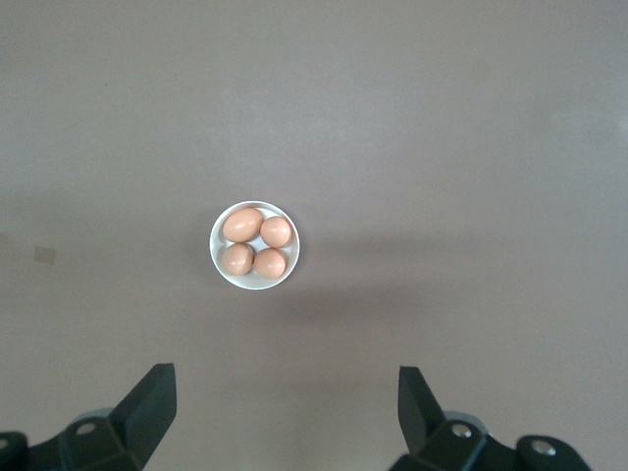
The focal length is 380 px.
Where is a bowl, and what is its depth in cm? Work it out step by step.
Position in the image: (251, 280)
Edges: (209, 245), (299, 245)
Apparent size = 299 - 209 = 90 px
Physical size ≈ 12.1 cm
Distance = focal length · physical size / apparent size = 380 · 12.1 / 90 = 51.1 cm
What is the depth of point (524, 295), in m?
0.557
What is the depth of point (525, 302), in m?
0.559
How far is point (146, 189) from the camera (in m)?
0.536
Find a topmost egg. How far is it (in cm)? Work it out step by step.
Position in the image: (240, 228)
Edges: (224, 225), (260, 225)
Apparent size = 260 - 224 = 36 px
Physical size ≈ 4.8 cm
Distance = focal length · physical size / apparent size = 380 · 4.8 / 36 = 50.7 cm
